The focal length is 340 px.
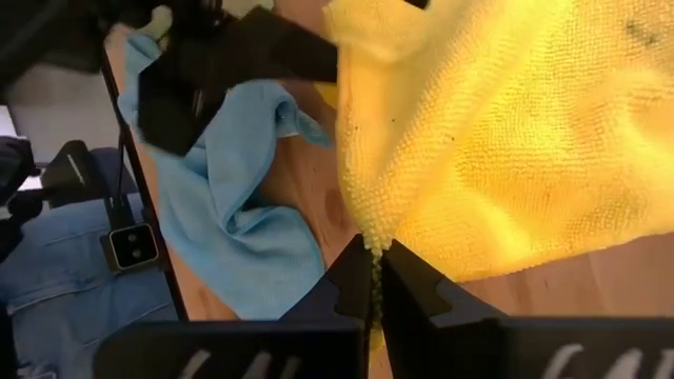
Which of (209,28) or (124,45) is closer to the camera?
(209,28)

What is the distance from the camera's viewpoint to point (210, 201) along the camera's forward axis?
0.286m

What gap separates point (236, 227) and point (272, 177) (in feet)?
0.171

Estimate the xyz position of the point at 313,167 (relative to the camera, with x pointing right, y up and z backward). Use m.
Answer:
(-0.022, 0.018, -0.269)

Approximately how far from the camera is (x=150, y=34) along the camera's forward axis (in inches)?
13.04

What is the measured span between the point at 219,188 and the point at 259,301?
0.097 m

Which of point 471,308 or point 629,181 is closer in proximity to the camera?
point 471,308

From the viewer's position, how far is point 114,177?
15.52 inches

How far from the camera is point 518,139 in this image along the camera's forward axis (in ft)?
0.478

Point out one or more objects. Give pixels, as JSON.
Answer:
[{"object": "yellow towel", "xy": [421, 179]}]

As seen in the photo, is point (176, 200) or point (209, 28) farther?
point (176, 200)

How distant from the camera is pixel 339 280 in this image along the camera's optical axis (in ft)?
0.237

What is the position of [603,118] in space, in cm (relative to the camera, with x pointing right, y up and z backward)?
(11.5, 3.2, -14.8)

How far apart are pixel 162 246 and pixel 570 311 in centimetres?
39.5

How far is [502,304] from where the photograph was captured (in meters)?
0.212

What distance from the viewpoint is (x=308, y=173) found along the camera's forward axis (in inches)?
10.72

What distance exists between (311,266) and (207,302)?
0.566 feet

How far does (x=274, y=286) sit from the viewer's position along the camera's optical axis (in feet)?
0.907
